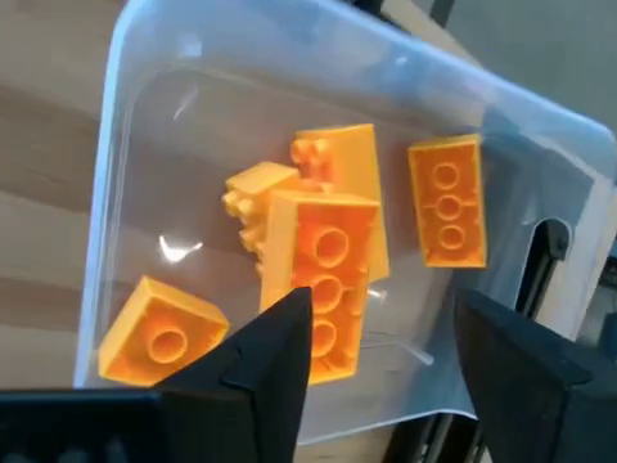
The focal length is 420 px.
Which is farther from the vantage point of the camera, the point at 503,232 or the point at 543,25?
the point at 543,25

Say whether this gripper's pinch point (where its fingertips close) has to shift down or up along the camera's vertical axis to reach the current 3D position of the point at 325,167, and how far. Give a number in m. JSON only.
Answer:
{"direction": "up", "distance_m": 0.043}

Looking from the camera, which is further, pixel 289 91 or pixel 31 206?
pixel 289 91

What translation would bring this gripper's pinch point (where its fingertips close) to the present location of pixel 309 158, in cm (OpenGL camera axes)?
(-2.0, 4.6, -5.2)

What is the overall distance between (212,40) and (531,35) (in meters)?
1.626

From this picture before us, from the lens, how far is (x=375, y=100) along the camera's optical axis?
194 millimetres

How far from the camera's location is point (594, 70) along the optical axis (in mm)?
1626

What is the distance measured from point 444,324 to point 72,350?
19.6 centimetres

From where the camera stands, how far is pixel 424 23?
0.198 m

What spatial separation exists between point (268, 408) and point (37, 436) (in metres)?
0.034

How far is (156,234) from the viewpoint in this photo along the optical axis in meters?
0.167

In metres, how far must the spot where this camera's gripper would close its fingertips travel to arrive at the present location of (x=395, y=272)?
0.125

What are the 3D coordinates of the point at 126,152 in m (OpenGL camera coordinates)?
(-0.065, 0.028, -0.155)

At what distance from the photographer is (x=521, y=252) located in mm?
205

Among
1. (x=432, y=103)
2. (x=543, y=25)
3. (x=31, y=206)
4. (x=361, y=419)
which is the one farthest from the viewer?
(x=543, y=25)

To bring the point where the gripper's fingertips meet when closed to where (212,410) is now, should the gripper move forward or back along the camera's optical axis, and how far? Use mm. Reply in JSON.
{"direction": "back", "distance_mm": 61}

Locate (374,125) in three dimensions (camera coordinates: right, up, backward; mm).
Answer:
(33, 52, -200)

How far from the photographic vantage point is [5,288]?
150 mm

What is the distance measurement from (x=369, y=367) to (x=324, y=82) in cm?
15.7

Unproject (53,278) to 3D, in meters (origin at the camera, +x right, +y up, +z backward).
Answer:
(-0.090, -0.017, -0.155)

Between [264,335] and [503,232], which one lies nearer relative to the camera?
[264,335]

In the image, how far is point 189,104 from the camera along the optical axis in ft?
0.528

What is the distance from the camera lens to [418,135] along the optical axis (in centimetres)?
21.3

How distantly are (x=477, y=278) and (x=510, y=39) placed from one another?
1.454 metres

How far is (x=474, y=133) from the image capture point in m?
0.209

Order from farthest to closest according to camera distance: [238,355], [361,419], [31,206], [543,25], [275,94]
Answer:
1. [543,25]
2. [361,419]
3. [275,94]
4. [31,206]
5. [238,355]
